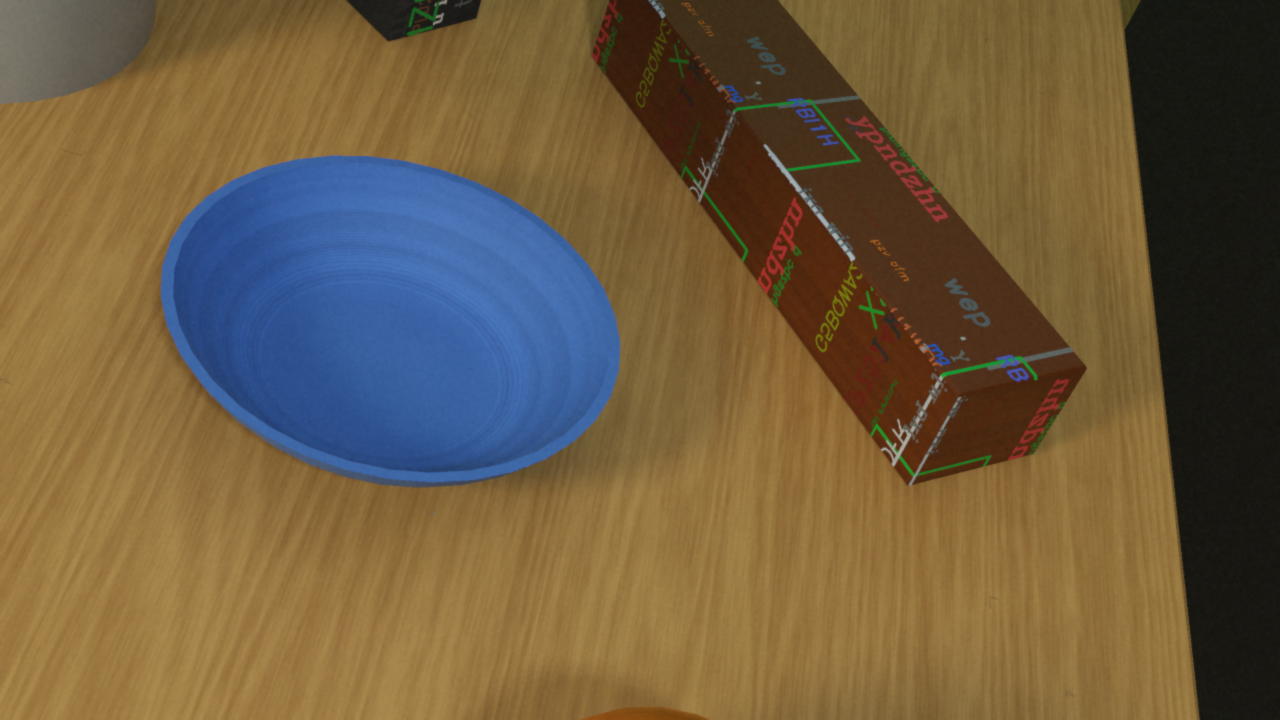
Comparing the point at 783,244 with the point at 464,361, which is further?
the point at 783,244

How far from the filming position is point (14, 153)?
0.528m

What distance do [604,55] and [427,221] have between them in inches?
4.95

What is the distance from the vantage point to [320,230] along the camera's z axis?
1.716 feet

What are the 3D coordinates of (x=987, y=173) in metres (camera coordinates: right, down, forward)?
(0.119, -0.064, 0.656)

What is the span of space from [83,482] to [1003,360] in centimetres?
24.4

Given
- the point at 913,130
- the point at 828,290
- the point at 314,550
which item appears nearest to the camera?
the point at 314,550

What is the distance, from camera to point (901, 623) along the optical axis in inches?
19.56

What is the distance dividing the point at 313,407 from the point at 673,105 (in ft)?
0.572

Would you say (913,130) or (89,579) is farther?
(913,130)

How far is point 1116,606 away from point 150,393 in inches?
10.39

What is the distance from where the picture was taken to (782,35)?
2.002ft

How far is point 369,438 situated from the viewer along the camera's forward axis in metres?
0.485

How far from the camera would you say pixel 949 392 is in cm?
51.2

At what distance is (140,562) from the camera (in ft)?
1.454

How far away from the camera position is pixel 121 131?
0.547 meters

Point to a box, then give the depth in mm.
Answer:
(842, 233), 545 mm

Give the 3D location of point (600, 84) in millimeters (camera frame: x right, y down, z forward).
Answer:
(-13, -91, 629)
